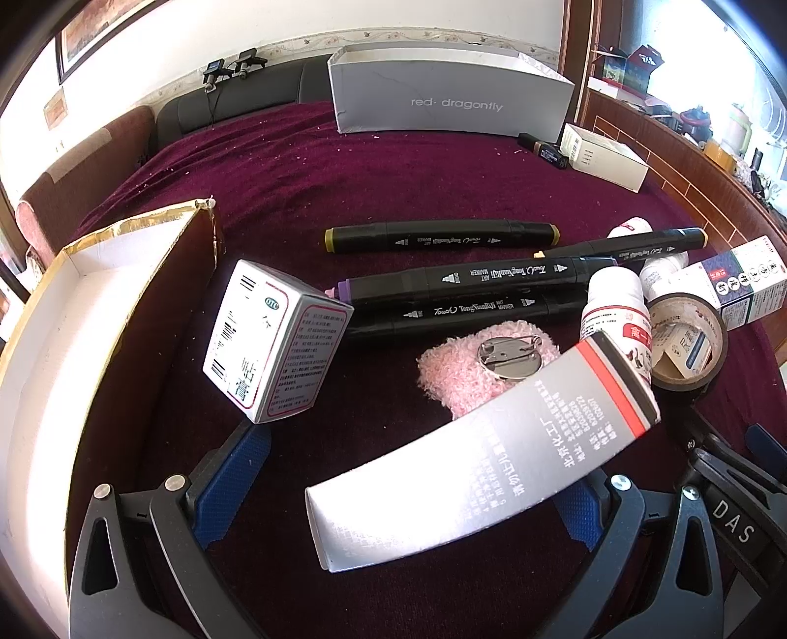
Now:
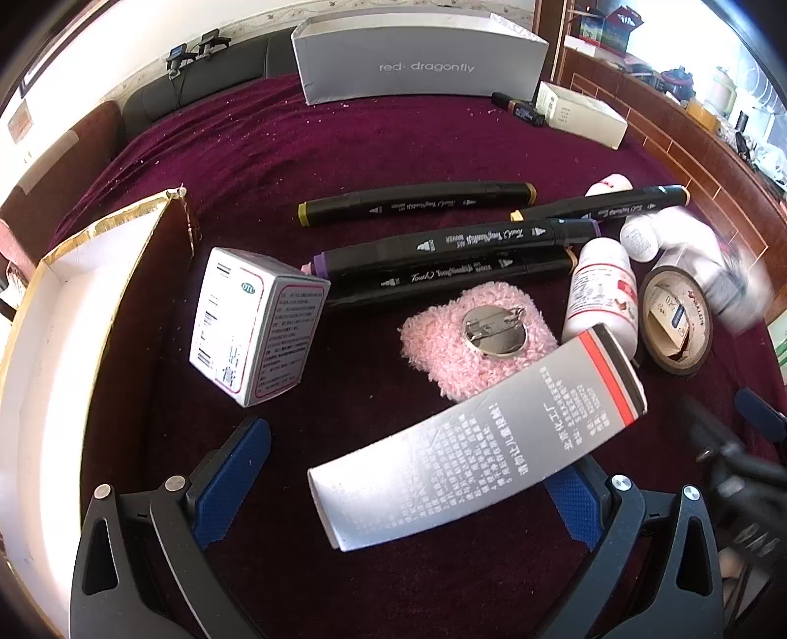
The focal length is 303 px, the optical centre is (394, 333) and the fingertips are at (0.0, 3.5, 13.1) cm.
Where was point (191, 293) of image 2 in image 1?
[210, 305]
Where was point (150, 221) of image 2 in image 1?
[176, 228]
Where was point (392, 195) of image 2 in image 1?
[418, 229]
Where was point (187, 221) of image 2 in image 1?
[213, 233]
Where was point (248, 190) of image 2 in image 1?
[275, 211]
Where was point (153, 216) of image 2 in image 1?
[180, 223]
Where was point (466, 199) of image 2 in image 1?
[491, 237]
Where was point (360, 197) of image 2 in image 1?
[387, 228]
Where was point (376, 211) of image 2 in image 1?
[401, 243]
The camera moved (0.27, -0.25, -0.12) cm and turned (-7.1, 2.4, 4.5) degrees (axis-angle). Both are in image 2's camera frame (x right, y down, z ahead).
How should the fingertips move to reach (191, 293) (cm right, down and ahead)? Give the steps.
In image 1: (210, 305)
Lens distortion: too large to triangulate
Depth by eye ≈ 14.6 cm
Right of the camera ≈ -11.8 cm
Down from the camera ≈ -2.3 cm
Offset = (right, down, depth) - fingertips = (-11.8, -2.3, 14.6) - (0.0, 3.5, 13.1) = (-11.8, -5.8, 1.5) cm
Between the fingers? no
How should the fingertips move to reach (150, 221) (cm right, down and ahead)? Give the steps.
In image 1: (176, 228)
Lens distortion: too large to triangulate
Depth by eye ≈ 14.5 cm
Right of the camera ≈ -16.6 cm
Down from the camera ≈ -7.6 cm
Offset = (right, down, depth) - fingertips = (-16.6, -7.6, 14.5) - (0.0, 3.5, 13.1) = (-16.6, -11.1, 1.4) cm
Between the fingers? no
